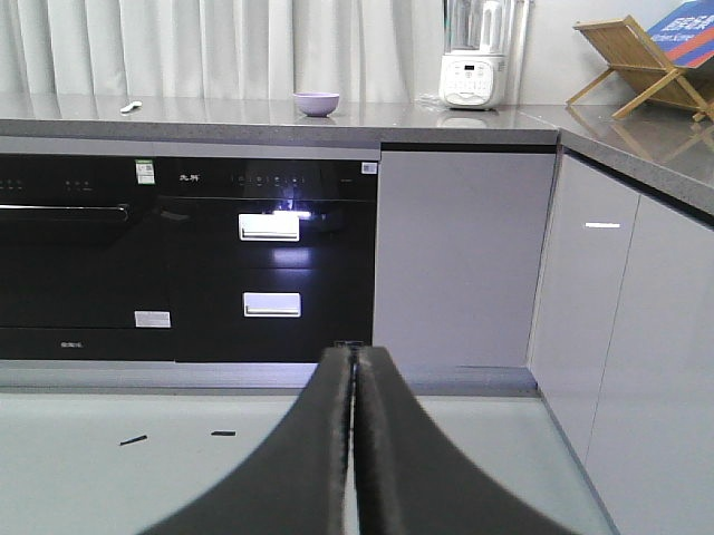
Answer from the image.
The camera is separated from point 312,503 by 0.064 meters.
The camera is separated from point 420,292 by 1.582 meters.
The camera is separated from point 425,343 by 1.646 meters.
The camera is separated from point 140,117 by 1.471 meters.
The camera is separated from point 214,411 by 1.626 meters.
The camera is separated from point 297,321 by 1.621 meters.
